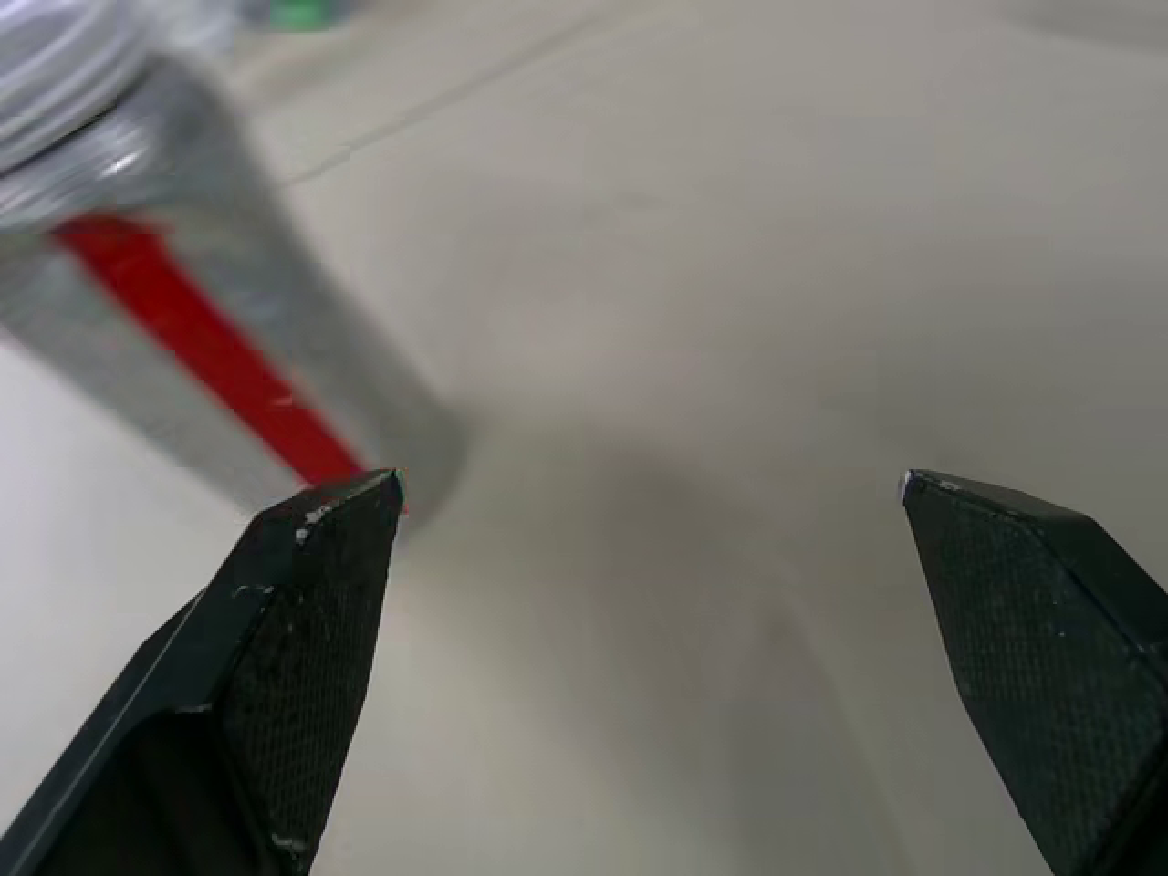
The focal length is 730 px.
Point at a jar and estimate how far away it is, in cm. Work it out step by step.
Pixel: (185, 311)
Endpoints: (57, 369), (280, 207)
Span in pixels = sqrt((280 - 57)**2 + (369 - 207)**2) = 276 px
True span ~ 4.0 cm
Depth = focal length * true span / span in pixels = 730 * 4.0 / 276 = 10.6 cm
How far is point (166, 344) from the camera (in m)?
0.105
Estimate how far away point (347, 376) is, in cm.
13.2
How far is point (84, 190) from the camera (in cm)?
8.6
